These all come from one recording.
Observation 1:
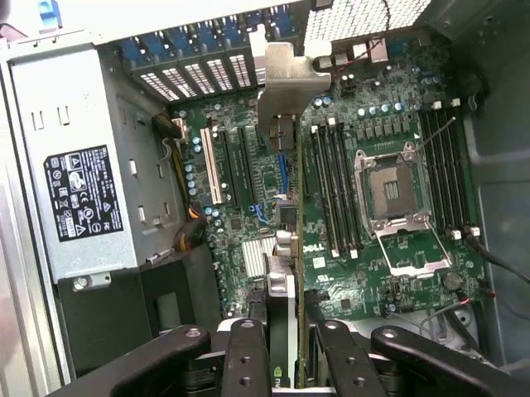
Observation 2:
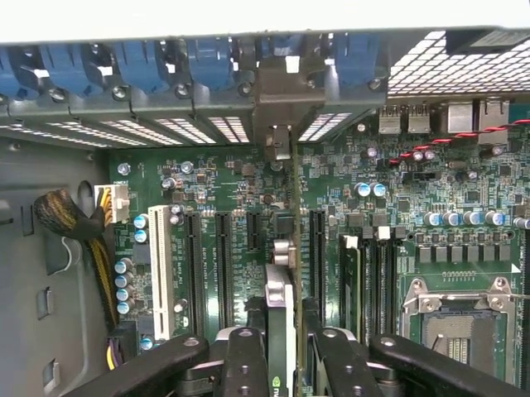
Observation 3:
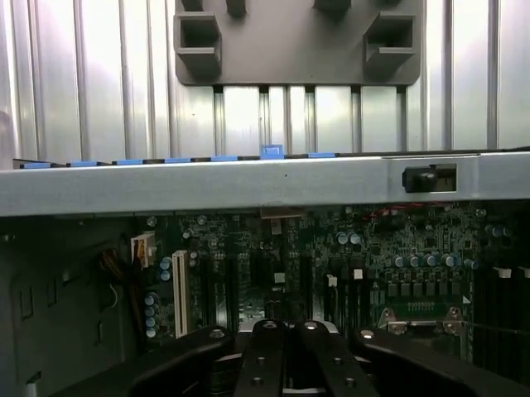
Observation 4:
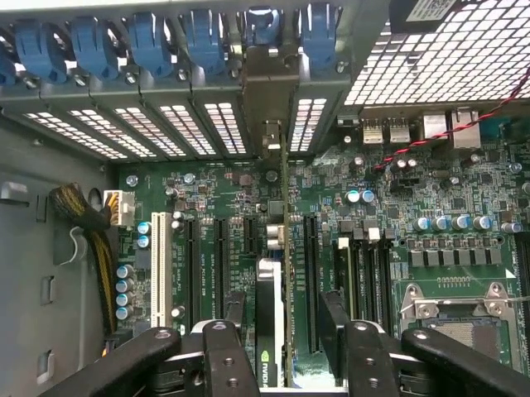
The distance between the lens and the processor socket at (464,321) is 21.7cm.
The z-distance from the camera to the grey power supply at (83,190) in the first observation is 24.4cm.
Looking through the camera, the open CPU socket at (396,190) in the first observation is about 37.7cm away.
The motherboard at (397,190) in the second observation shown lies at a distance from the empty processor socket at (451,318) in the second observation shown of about 9.6cm.
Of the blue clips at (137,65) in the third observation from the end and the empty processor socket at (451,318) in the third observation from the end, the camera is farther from the empty processor socket.
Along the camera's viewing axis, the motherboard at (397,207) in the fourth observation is 23.0cm out.
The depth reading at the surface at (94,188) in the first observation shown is 24.3cm.
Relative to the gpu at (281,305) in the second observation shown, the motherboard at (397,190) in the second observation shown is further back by 8.5cm.
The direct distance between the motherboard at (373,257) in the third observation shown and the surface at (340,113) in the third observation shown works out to 12.8cm.
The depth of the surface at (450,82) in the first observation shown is 37.2cm.
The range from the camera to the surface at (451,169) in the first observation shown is 37.1cm.
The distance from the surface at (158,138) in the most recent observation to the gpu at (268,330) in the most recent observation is 12.1cm.
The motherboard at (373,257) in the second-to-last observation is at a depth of 27.4cm.
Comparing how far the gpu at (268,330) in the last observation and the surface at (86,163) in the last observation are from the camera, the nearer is the gpu at (268,330) in the last observation.
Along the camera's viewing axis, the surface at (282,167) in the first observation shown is 37.7cm out.
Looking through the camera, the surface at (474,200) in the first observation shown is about 37.3cm away.
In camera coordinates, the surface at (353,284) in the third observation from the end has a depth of 19.4cm.
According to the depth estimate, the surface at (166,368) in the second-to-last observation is 8.4cm from the camera.
